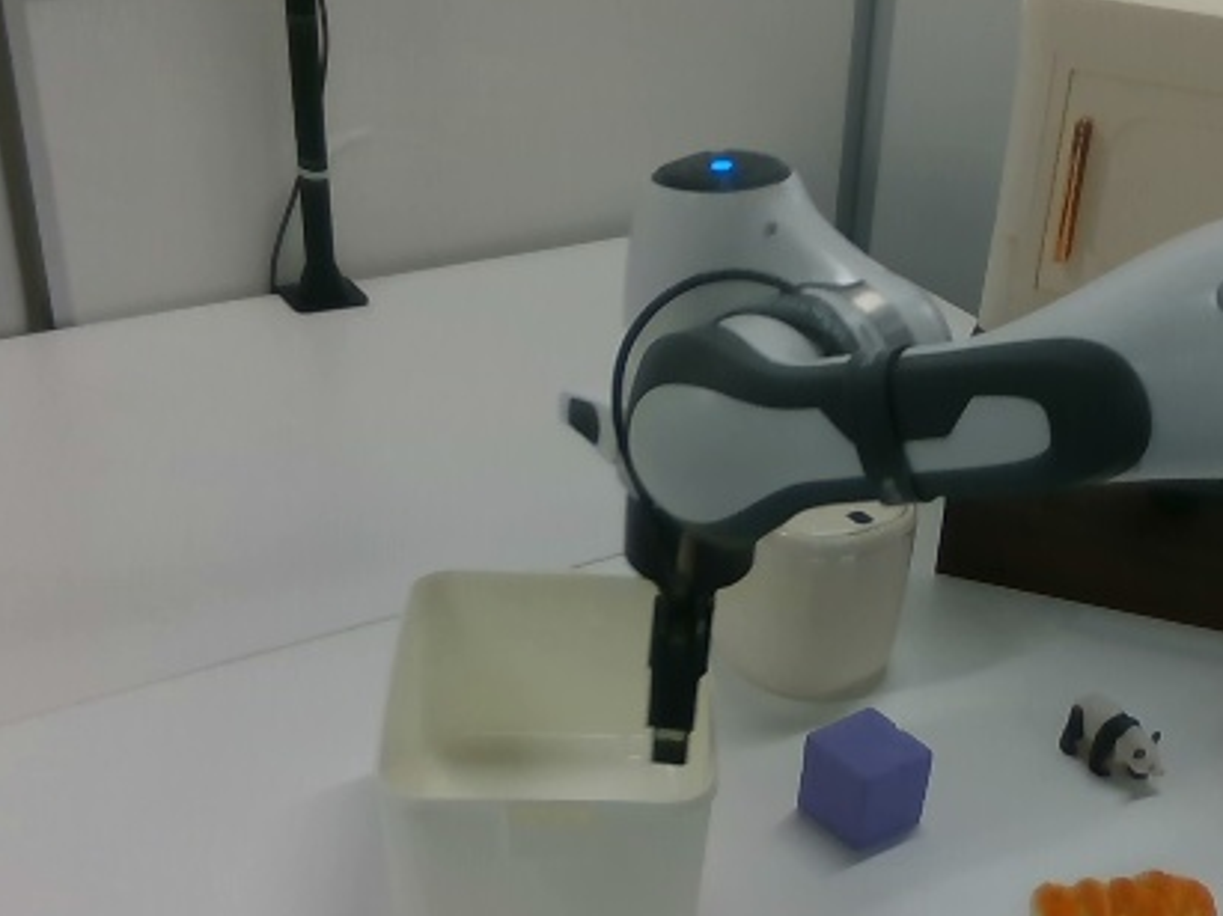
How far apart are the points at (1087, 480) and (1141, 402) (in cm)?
3.9
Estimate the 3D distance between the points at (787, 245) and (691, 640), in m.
0.23
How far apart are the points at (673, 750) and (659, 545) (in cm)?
12.8
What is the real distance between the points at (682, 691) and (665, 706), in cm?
2.5
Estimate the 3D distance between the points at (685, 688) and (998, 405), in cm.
33.0
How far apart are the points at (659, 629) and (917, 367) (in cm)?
33.2
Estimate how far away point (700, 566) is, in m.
0.98
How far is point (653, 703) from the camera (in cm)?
99.8
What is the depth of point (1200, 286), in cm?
69.5
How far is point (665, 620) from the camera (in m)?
1.00
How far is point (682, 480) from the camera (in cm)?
80.3
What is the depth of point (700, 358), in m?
0.80
